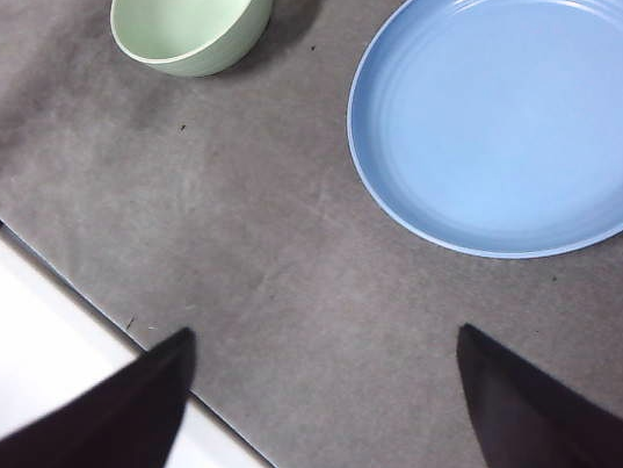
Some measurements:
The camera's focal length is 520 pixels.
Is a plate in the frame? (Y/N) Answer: Y
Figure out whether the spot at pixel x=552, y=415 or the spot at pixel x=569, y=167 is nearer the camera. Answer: The spot at pixel x=552, y=415
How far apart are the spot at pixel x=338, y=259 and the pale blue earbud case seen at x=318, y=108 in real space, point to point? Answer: Not in frame
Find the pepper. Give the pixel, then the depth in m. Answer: Not found
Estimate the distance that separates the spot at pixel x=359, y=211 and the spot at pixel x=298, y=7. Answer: 0.187 meters
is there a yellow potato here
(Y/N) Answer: N
